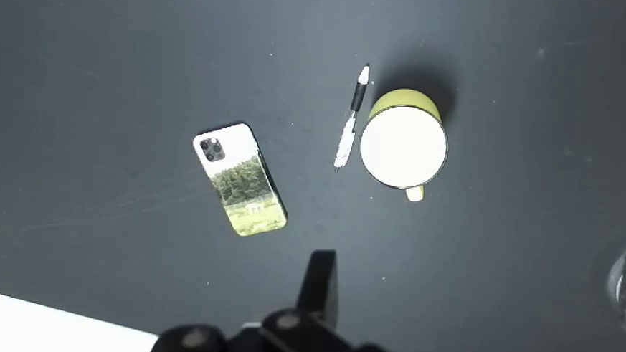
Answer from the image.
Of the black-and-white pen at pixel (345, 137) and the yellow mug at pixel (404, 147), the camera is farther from the black-and-white pen.
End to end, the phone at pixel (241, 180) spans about 0.151 m.
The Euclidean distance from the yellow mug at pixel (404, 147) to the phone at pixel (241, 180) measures 0.243 m.
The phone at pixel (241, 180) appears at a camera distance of 0.683 m.
